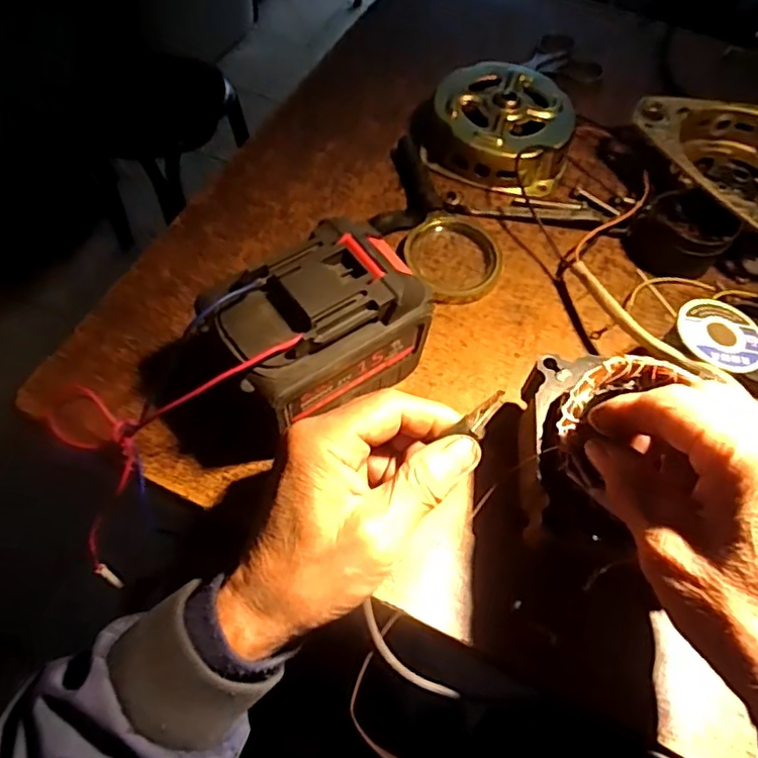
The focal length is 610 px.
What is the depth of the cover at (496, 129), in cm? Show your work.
Edges: (430, 103), (569, 146)
Actual size ≈ 11.5 cm
Size in pixels = √((569 - 430)² + (146 - 103)²) = 145 px
Depth = focal length × actual size / size in pixels = 610 × 11.5 / 145 = 48.4 cm
